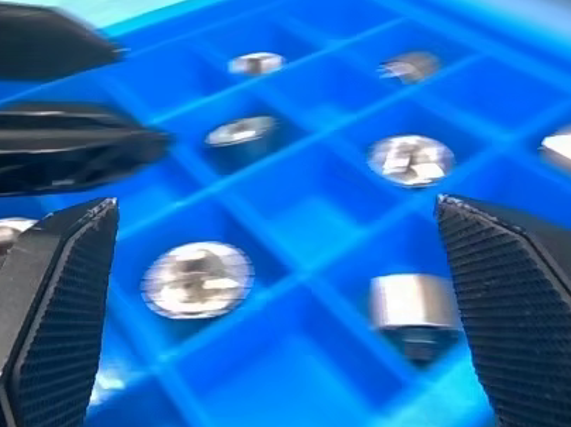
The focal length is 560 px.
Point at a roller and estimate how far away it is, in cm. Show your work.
Location: (195, 278)
Edge pixels: (143, 280), (251, 280)
Apparent size = 251 - 143 = 108 px
Real size ≈ 4.0 cm
Depth = focal length × real size / apparent size = 560 × 4.0 / 108 = 20.7 cm
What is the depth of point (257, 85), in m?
0.275
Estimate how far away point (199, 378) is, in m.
0.172
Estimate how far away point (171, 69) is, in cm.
29.9
